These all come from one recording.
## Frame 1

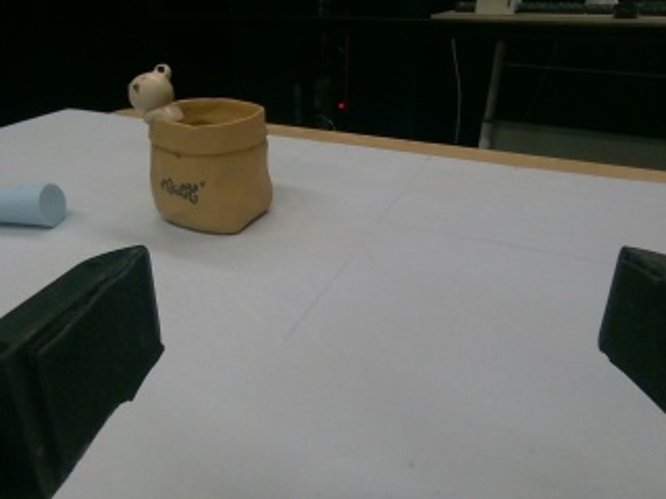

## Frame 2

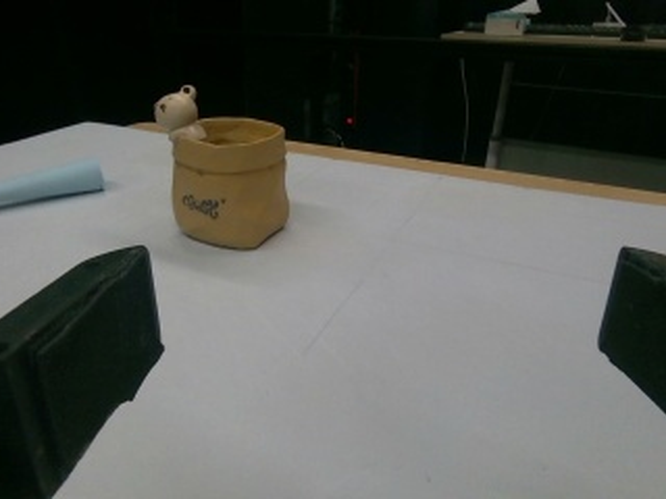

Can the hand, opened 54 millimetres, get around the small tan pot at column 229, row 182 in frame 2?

no

